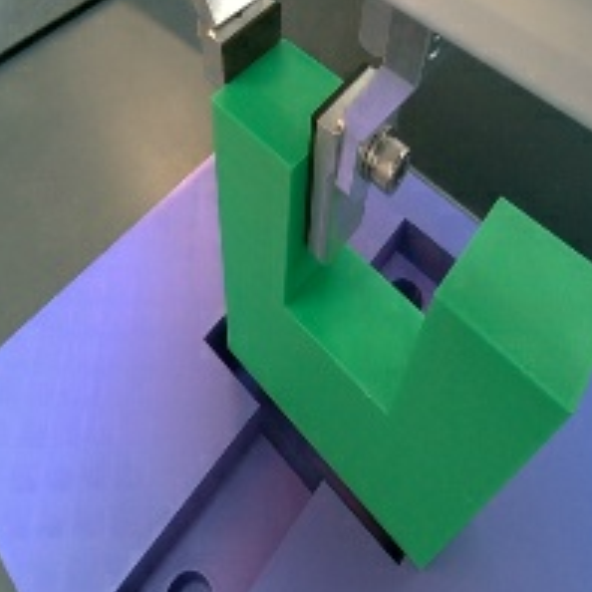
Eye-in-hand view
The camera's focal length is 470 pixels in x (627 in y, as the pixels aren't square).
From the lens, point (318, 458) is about 202 mm away.
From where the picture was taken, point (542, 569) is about 174 mm away.
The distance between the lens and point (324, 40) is 340 mm.
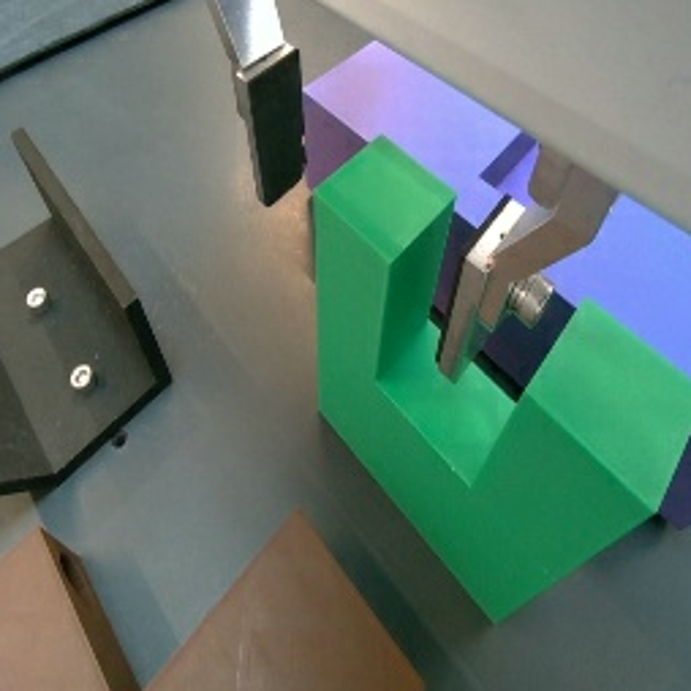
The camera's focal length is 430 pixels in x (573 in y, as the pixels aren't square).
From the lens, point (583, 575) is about 175 mm away.
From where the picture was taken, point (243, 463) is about 191 mm away.
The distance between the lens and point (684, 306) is 168 mm.
